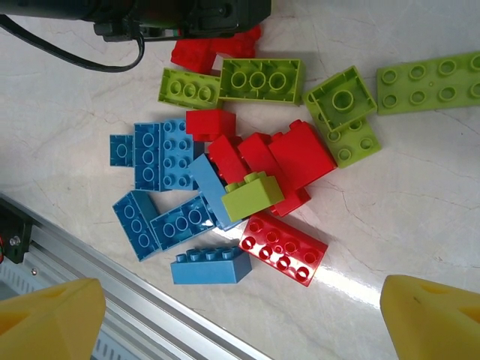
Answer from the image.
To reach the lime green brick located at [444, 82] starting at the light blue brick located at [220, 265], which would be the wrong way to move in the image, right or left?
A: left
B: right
A
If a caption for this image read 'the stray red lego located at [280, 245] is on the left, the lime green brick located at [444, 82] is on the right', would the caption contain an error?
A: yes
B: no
B
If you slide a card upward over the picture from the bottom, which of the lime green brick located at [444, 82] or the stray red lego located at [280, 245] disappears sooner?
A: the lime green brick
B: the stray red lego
B
